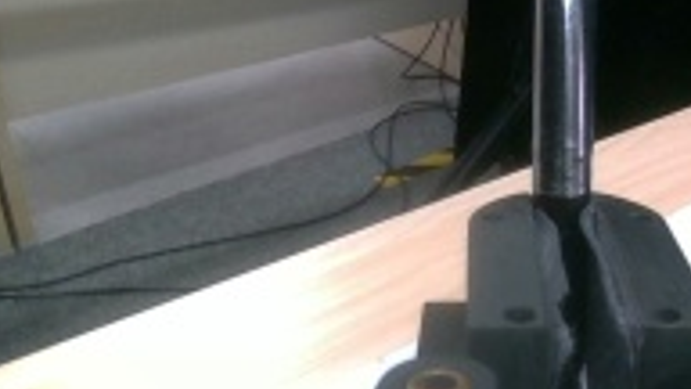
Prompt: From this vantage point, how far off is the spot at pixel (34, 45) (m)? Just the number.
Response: 1.31

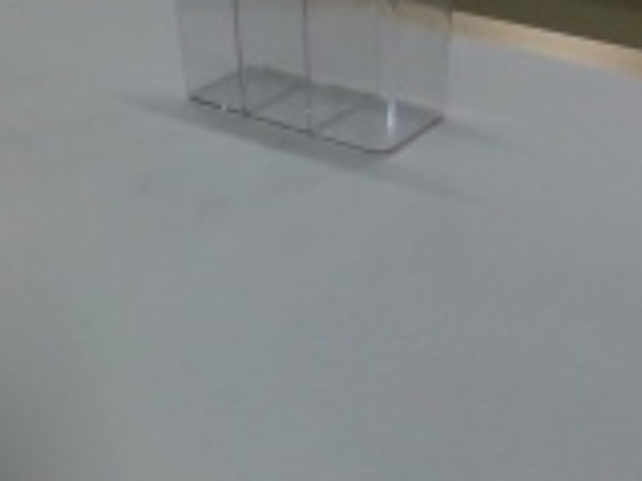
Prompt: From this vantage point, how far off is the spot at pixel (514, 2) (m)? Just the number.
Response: 1.66

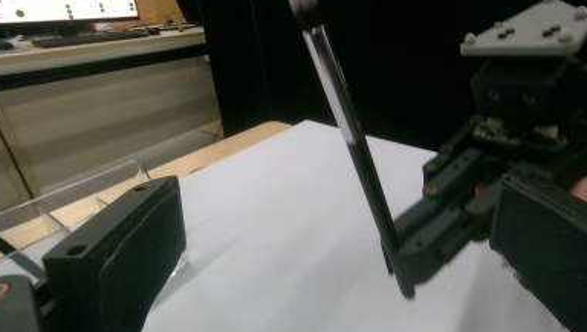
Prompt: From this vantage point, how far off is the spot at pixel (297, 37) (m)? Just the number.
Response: 1.29

